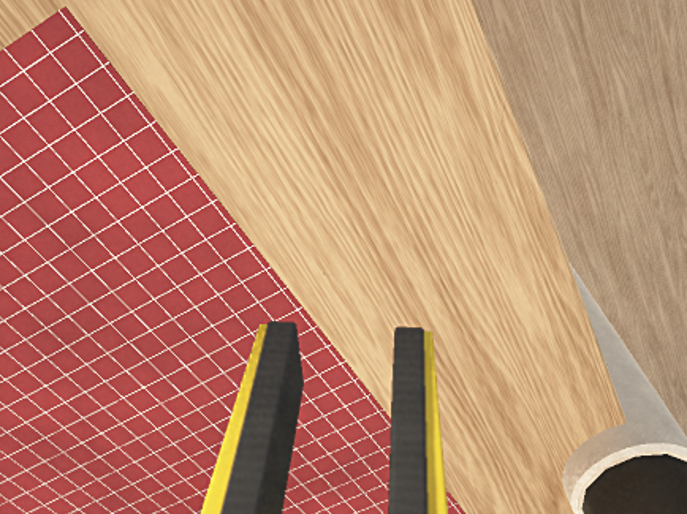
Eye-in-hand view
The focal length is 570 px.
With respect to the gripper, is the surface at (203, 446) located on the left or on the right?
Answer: The surface at (203, 446)? left.
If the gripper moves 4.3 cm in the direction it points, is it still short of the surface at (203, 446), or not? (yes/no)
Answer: Yes
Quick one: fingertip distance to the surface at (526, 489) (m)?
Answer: Roughly 0.32 m.
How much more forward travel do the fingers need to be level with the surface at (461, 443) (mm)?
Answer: Approx. 112 mm.
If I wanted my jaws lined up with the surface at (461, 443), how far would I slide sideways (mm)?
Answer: 57 mm to the right, approximately.
